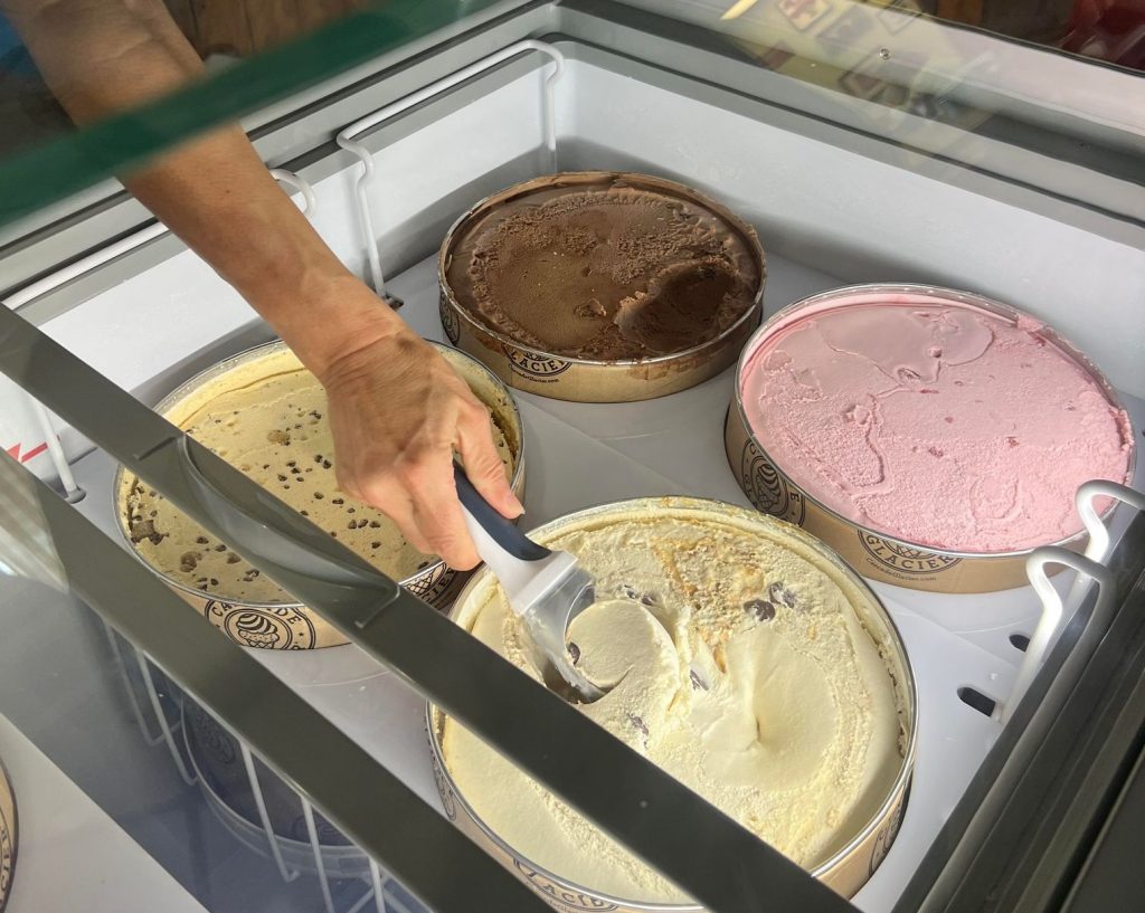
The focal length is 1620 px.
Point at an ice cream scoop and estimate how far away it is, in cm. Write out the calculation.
Pixel: (531, 582)
Endpoints: (456, 464), (603, 694)
Apparent size = √((603 − 456)² + (694 − 464)²) = 273 px
Actual size ≈ 13.1 cm
Distance from the camera = focal length × actual size ÷ apparent size = 1620 × 13.1 ÷ 273 = 77.7 cm
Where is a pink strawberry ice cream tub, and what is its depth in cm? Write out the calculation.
Pixel: (924, 433)
Endpoints: (735, 395), (1131, 474)
Apparent size = √((1131 − 735)² + (474 − 395)²) = 404 px
Actual size ≈ 24.9 cm
Distance from the camera = focal length × actual size ÷ apparent size = 1620 × 24.9 ÷ 404 = 99.8 cm
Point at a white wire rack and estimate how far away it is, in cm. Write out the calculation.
Pixel: (418, 100)
Endpoints: (356, 202), (551, 45)
Apparent size = √((551 − 356)² + (202 − 45)²) = 250 px
Actual size ≈ 16.6 cm
Distance from the camera = focal length × actual size ÷ apparent size = 1620 × 16.6 ÷ 250 = 107.6 cm
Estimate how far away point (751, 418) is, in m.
1.013
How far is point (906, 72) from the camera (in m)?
0.931
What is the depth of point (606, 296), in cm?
109.7
